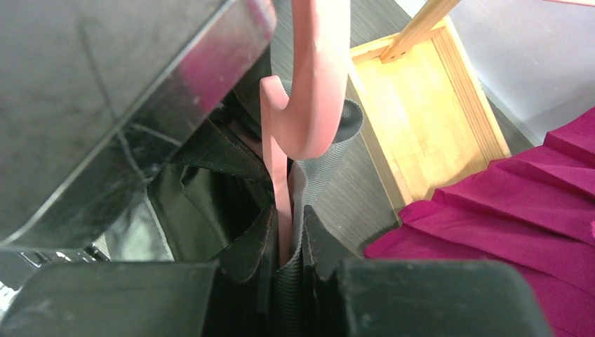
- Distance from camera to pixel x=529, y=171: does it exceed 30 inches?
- no
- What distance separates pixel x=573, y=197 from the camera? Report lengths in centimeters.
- 35.4 centimeters from the camera.
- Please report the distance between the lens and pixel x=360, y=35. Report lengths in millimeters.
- Depth: 584 millimeters.
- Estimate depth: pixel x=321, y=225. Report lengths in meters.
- Its depth is about 0.110 meters.
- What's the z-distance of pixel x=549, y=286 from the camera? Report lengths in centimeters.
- Close to 28.5 centimeters.
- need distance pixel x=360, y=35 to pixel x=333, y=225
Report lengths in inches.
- Around 14.4 inches, point to point.
